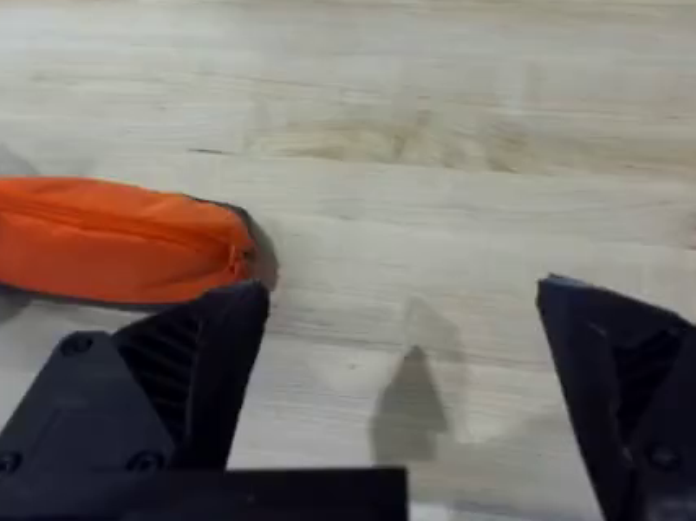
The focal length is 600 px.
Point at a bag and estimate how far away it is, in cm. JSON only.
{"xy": [75, 238], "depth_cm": 35.4}
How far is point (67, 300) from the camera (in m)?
0.437
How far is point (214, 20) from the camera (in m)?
0.496
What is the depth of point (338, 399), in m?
0.391
